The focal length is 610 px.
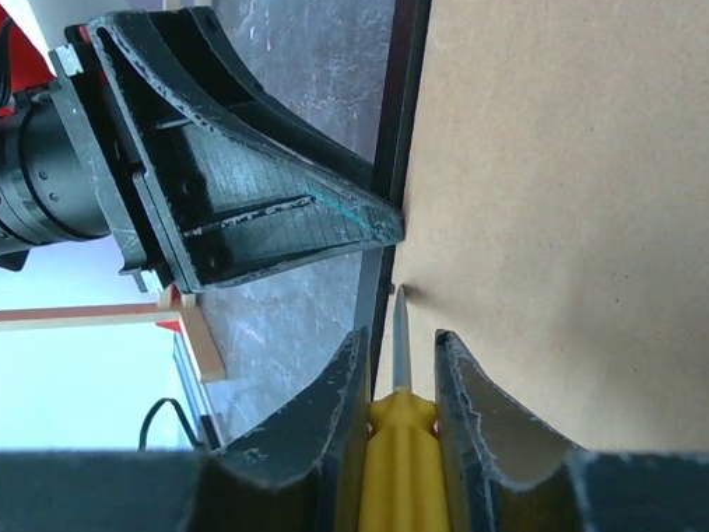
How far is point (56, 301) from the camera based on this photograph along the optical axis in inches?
28.58

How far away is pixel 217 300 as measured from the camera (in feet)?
2.035

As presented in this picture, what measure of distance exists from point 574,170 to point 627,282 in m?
0.033

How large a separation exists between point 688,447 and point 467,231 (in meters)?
0.094

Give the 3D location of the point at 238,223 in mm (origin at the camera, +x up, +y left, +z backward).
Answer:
(16, 43, -232)

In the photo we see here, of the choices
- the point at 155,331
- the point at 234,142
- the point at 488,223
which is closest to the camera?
the point at 488,223

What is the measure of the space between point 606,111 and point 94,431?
0.896 metres

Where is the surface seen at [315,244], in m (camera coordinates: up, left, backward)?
(0.008, 0.014, -0.235)

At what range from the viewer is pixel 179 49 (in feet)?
0.795

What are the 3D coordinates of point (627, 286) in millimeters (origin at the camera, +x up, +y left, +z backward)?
(-5, -64, -136)

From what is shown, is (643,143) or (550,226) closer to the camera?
(643,143)

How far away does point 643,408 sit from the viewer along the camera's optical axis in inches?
5.24

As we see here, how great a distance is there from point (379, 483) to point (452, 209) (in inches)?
4.65

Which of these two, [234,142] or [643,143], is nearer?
[643,143]

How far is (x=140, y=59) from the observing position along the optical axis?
20.4cm

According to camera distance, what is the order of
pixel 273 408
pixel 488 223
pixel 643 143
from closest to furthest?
pixel 643 143 < pixel 488 223 < pixel 273 408

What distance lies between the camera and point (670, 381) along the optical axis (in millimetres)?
126

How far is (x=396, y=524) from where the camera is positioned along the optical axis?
0.302 feet

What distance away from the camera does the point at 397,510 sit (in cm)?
9.4

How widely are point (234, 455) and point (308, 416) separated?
17mm

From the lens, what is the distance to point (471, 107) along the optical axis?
0.190m

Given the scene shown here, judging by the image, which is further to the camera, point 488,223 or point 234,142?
point 234,142

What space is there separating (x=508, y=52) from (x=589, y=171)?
0.049m
